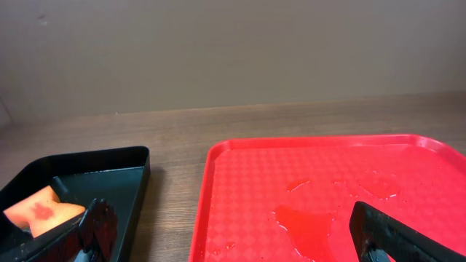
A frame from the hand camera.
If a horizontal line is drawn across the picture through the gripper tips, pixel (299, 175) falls above it.
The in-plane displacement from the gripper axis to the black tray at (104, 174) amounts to 21.5 cm to the left and 16.4 cm down.
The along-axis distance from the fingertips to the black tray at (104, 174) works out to 25.0 cm.
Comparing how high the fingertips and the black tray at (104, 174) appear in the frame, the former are lower.
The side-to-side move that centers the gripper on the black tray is 21.5 cm to the left.
